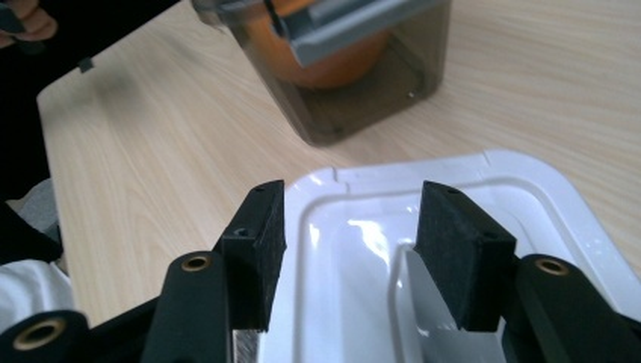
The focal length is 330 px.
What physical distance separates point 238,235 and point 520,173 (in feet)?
0.583

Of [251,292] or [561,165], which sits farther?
[561,165]

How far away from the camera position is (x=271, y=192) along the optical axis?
9.4cm

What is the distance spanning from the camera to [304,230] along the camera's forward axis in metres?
0.183

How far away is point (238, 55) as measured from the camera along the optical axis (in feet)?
1.291

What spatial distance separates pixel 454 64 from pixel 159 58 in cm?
38.7

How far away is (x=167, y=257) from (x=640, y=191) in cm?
29.9

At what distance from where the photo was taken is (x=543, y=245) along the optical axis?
17.2 centimetres

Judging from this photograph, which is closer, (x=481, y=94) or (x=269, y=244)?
(x=269, y=244)

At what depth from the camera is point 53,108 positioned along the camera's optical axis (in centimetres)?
46.2

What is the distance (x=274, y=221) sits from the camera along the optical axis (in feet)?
0.290

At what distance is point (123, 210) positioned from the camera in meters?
0.291

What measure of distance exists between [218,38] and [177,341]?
0.455 metres

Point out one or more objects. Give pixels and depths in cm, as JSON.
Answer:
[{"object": "lid", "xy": [528, 197], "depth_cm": 18.7}]

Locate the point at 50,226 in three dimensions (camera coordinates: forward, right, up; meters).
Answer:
(1.410, -1.167, -0.193)

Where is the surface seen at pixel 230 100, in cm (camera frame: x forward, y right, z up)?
(34.2, -9.4, 8.4)

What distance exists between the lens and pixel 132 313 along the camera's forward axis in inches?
2.53

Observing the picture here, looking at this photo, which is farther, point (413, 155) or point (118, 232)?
point (118, 232)
